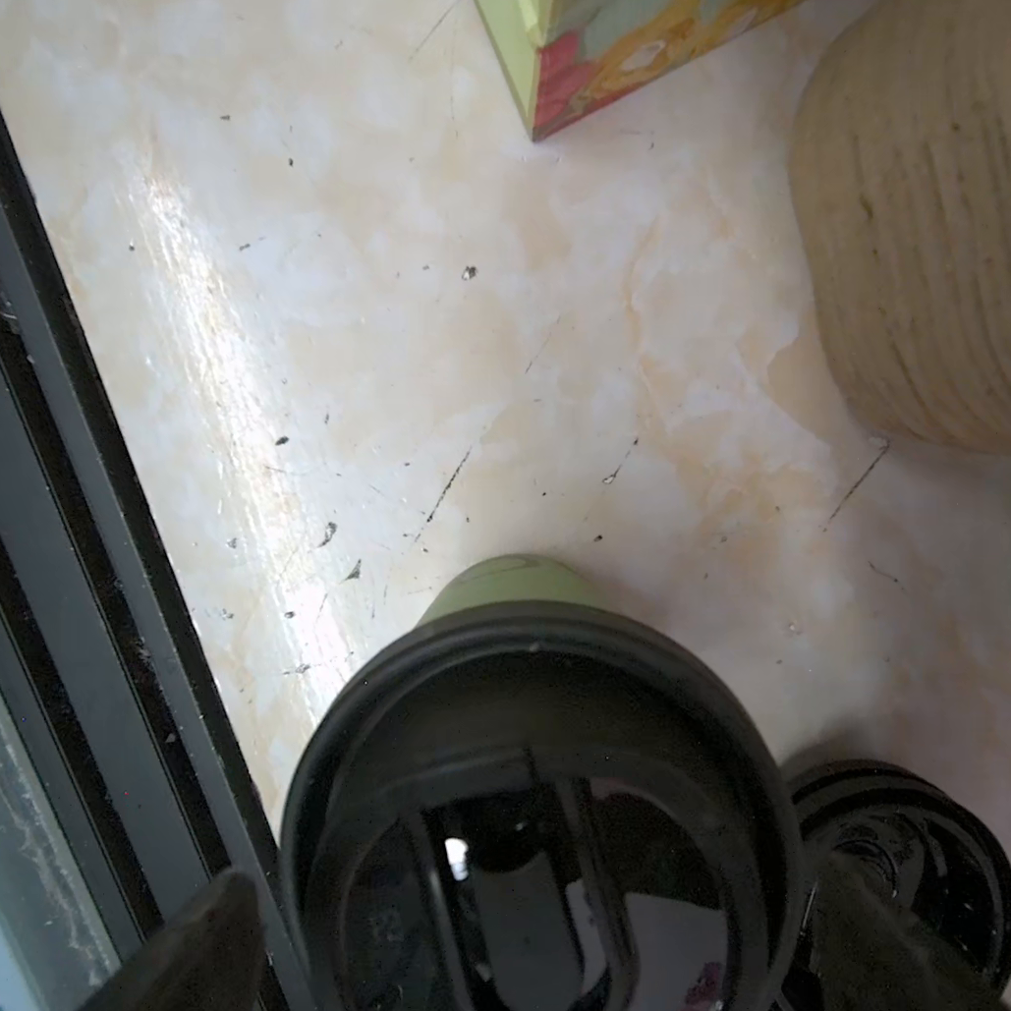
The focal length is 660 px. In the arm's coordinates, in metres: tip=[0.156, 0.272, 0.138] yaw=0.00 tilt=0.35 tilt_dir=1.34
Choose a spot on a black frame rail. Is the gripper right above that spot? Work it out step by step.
Black frame rail: at (27, 472)
Spot straight below the gripper: (540, 893)
Offset right in the picture ≈ -0.152 m
Offset up in the picture ≈ 0.053 m
Picture right, in the arm's axes = (cos(yaw), sin(yaw)) = (cos(0.00), sin(0.00)) = (1.000, 0.000)
Picture up, in the arm's axes = (-sin(yaw), cos(yaw)) = (0.000, 1.000)
Move = offset right * picture right + offset up * picture up = -0.152 * (1.000, 0.000) + 0.053 * (0.000, 1.000) = (-0.152, 0.053) m
Target = tip + move = (0.156, 0.272) + (-0.152, 0.053) = (0.004, 0.325) m
Length of the move = sqrt((-0.152)^2 + 0.053^2) = 0.161 m
Lined up (within 0.02 m)? 0.161 >= 0.02, so no
